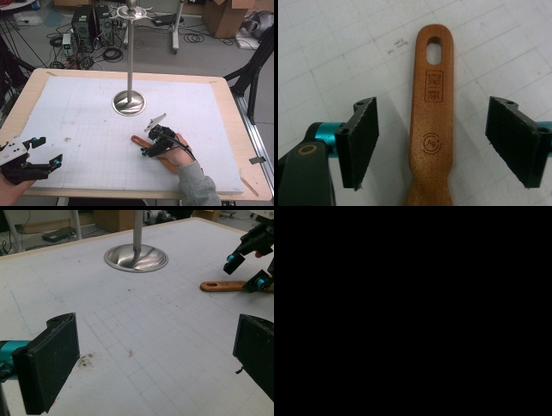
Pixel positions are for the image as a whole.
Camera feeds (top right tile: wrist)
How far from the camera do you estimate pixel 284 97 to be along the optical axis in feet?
0.398

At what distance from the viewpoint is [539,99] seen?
0.386ft

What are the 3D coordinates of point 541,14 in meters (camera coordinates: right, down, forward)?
(0.090, -0.063, 0.132)

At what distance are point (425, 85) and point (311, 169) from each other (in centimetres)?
7.6

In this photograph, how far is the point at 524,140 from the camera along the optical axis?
0.067m

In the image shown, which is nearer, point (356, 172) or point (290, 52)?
point (356, 172)

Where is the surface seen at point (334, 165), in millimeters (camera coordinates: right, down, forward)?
(-42, 33, 98)

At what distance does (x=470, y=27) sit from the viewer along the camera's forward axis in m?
0.131

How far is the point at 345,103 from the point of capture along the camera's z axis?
119 mm

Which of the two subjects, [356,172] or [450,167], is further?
[450,167]

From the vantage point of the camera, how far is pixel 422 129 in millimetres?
106

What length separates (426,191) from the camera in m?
0.098

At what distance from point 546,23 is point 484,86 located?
66 millimetres

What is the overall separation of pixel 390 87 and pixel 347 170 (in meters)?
0.066

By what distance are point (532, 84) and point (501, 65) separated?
0.023 meters

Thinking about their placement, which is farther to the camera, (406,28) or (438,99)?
(406,28)

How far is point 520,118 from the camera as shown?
2.74 inches
